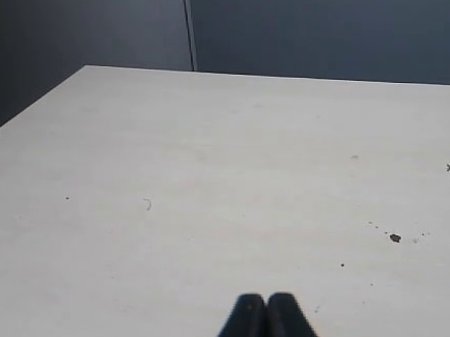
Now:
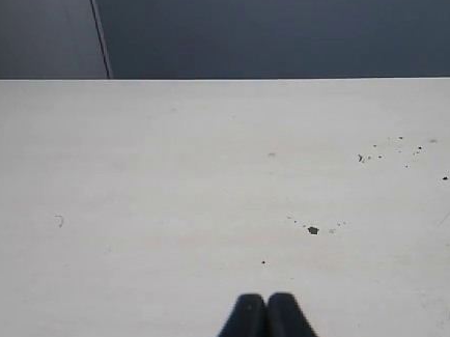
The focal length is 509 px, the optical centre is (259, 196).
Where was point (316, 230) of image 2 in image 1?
[399, 238]
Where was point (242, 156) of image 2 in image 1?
[324, 156]
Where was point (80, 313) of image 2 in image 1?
[162, 295]
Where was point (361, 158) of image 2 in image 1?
[449, 168]
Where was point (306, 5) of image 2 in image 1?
[397, 8]
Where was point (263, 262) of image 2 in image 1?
[342, 265]
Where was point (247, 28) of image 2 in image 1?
[334, 28]
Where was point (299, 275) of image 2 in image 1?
[378, 282]
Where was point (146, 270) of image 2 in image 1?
[226, 260]
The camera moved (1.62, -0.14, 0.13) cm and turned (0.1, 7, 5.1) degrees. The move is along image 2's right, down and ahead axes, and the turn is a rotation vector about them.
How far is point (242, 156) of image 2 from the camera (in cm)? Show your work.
Match in image 1: (324, 156)
Lens distortion: small
With the camera's turn undone = (324, 156) rotated by (-0.1, -7, -5.1) degrees = (258, 154)
Parallax in x = 258 - 242 = 16 px
Pixels from centre = 258 - 259 = -1 px
Depth = (focal length * move right - pixels from centre * move ahead) / parallax = (509 * 1.62 - (-1) * 0.13) / 16 = (824.58 - (-0.13)) / 16 = 824.71 / 16 = 51.5 cm
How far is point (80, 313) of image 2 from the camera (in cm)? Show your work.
Match in image 1: (162, 295)
Lens distortion: small
With the camera's turn undone = (162, 295) rotated by (-0.1, -7, -5.1) degrees = (105, 310)
Parallax in x = 105 - 80 = 25 px
Pixels from centre = 105 - 259 = -154 px
Depth = (focal length * move right - pixels from centre * move ahead) / parallax = (509 * 1.62 - (-154) * 0.13) / 25 = (824.58 - (-20.02)) / 25 = 844.6 / 25 = 33.8 cm
